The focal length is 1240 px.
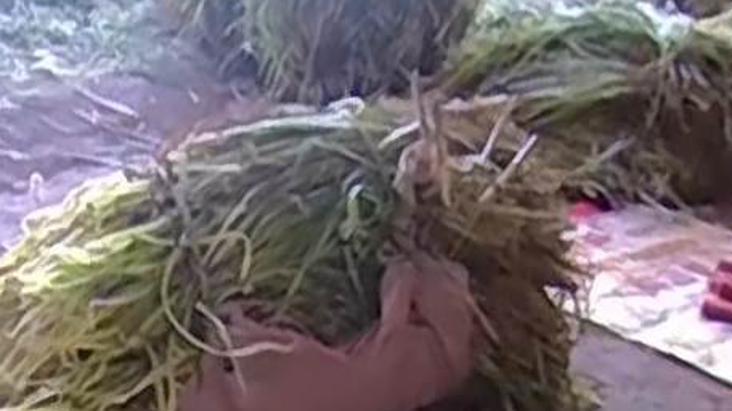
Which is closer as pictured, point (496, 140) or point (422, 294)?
point (422, 294)

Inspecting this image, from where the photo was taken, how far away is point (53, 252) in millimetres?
1380

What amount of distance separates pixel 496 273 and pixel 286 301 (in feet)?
0.96

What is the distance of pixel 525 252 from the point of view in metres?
1.60

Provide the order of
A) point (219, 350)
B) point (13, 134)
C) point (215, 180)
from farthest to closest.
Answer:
point (13, 134) → point (215, 180) → point (219, 350)

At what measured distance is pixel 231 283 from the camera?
1398 mm

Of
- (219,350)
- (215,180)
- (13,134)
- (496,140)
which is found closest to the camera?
(219,350)

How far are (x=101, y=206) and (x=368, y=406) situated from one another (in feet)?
1.31

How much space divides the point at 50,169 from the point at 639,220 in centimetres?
120.9

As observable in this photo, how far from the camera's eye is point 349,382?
4.566 feet

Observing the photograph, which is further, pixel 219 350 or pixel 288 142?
pixel 288 142

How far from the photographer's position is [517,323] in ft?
5.24

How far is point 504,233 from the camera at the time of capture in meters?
1.58

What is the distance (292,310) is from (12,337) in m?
0.33

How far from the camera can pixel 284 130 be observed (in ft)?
5.02

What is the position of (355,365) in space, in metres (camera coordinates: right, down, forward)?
(-0.011, 0.176, 1.366)

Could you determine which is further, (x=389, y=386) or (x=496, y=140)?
(x=496, y=140)

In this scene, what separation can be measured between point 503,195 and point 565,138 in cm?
122.8

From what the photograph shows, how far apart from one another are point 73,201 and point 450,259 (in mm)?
476

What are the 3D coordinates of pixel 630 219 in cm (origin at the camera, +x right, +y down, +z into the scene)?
(51.1, 2.8, 247.8)

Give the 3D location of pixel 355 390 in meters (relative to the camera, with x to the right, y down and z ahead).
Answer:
(-0.012, 0.211, 1.410)

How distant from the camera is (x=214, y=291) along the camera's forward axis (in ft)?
4.54

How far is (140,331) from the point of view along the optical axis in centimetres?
133.8
